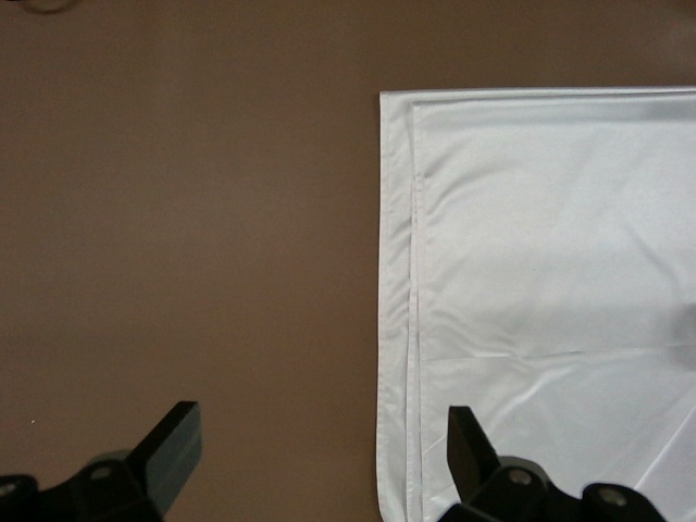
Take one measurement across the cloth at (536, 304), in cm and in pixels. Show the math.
Actual size ~ 52.0 cm
Endpoints: (536, 89), (536, 460)
Size in pixels = 460 - 89 = 371 px
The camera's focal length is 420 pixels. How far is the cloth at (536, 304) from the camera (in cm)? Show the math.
Depth = focal length * actual size / size in pixels = 420 * 52.0 / 371 = 58.9 cm
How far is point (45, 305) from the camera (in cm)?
60.5
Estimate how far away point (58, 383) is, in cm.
61.3
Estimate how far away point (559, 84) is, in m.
0.563
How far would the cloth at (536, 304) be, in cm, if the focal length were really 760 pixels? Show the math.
Depth = focal length * actual size / size in pixels = 760 * 52.0 / 371 = 106.5 cm
